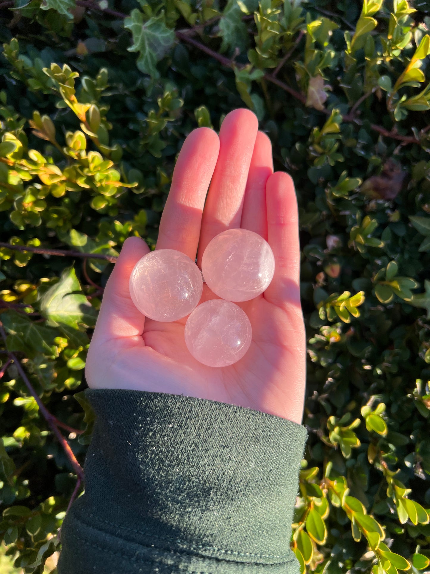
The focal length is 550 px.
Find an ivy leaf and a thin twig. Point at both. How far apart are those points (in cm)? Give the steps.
Ivy leaf: at (149, 40), depth ≈ 36.7 cm
Thin twig: at (288, 54), depth ≈ 37.7 cm
Gap across the image ≈ 9.4 cm
Depth gap = 37.7 − 36.7 = 1.0 cm
Distance = √(gap across the image² + depth gap²) = √(9.4² + 1.0²) = 9.5 cm
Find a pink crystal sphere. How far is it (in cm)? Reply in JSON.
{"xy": [238, 264], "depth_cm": 35.1}
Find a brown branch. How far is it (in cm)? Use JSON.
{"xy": [240, 67], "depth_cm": 38.4}
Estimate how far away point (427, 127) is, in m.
0.377
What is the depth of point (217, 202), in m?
0.378
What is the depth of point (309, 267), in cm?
39.0
